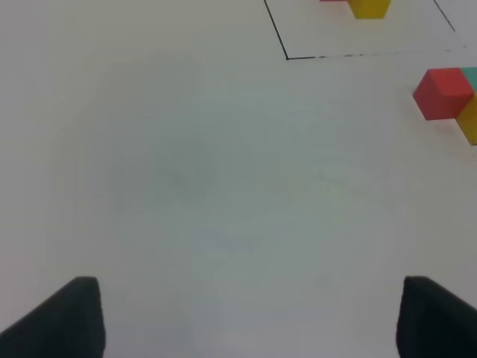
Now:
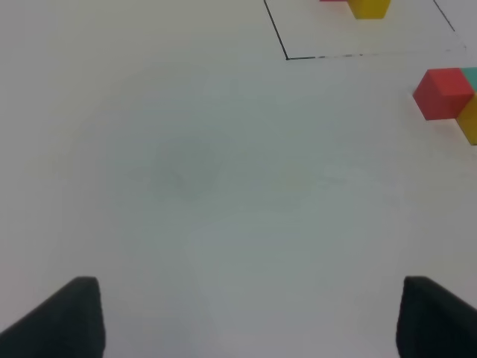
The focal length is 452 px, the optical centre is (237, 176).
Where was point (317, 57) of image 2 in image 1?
[317, 57]
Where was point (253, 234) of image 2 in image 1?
[252, 234]
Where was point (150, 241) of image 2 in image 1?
[149, 240]
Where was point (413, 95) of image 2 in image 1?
[413, 95]
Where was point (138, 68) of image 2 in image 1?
[138, 67]
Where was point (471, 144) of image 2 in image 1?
[471, 144]
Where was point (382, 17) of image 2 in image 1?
[383, 17]
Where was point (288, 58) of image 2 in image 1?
[288, 58]
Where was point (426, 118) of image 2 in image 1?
[426, 119]
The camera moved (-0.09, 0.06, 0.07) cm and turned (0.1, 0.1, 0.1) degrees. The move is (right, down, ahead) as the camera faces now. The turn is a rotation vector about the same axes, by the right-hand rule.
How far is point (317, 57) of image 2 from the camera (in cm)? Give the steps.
Same point in image 1: (317, 57)
Lens distortion: small
Without the rotation = (317, 57) rotated by (-0.1, -0.1, -0.1) degrees = (316, 58)
Disparity in x = 316 - 317 = -1 px, too small to triangulate
Depth ≈ 53.6 cm
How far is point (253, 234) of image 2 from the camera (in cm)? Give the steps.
Same point in image 1: (252, 234)
Lens distortion: small
Without the rotation = (252, 234) rotated by (-0.1, -0.1, -0.1) degrees = (251, 235)
Disparity in x = 251 - 253 = -2 px, too small to triangulate
Depth ≈ 39.5 cm
